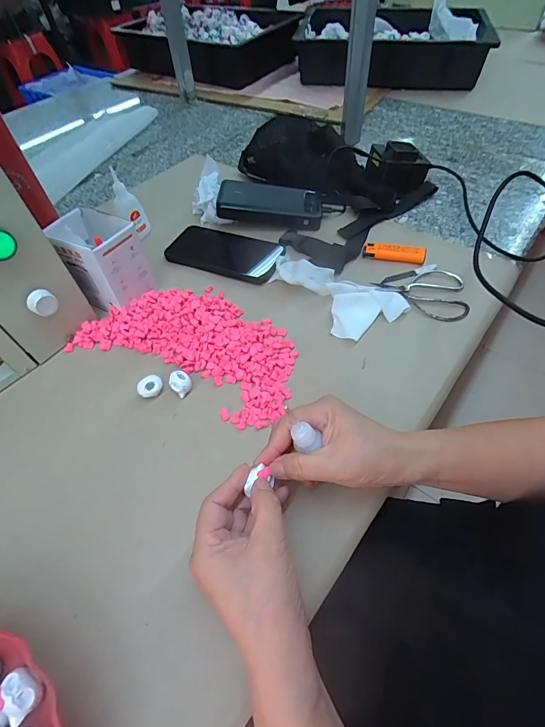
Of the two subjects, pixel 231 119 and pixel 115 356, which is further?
pixel 231 119

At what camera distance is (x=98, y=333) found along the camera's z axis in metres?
0.43

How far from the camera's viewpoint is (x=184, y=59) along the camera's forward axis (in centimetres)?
85.5

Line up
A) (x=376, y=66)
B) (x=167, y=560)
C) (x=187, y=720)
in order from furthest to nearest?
(x=376, y=66), (x=167, y=560), (x=187, y=720)

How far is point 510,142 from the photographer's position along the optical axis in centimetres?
69.5

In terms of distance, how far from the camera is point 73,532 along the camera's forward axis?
12.09 inches

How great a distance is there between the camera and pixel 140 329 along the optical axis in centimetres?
42.2

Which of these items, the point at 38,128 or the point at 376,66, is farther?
the point at 38,128

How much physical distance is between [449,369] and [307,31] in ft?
3.26

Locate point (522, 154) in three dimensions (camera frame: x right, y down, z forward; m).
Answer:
(0.461, -0.384, 0.667)

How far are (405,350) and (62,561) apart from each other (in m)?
0.39

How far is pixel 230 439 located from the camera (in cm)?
35.0

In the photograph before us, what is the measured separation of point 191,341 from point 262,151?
1.378 ft

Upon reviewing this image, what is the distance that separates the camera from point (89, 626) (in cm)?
26.3

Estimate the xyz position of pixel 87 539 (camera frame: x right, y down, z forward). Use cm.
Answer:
(-15.5, 14.7, 30.3)

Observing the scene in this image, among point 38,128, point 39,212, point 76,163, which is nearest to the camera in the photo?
point 39,212

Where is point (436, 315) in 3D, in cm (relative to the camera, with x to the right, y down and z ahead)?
(19.2, -5.6, 42.4)

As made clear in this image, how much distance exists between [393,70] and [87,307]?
881mm

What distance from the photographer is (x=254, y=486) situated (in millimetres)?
266

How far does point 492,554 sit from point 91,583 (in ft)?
0.98

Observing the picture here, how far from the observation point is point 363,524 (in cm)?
30.0

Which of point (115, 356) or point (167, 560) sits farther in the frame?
point (115, 356)

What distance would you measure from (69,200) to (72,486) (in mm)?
549
